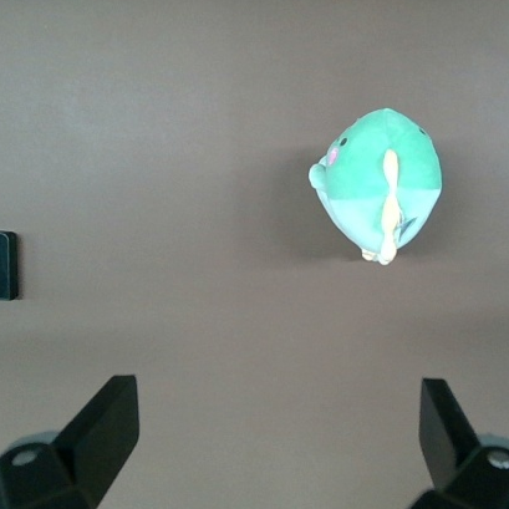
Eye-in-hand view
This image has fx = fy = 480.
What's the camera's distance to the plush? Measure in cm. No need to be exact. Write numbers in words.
forty-one centimetres

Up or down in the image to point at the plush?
up

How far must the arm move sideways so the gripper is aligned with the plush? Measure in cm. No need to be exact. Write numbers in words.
right seven centimetres

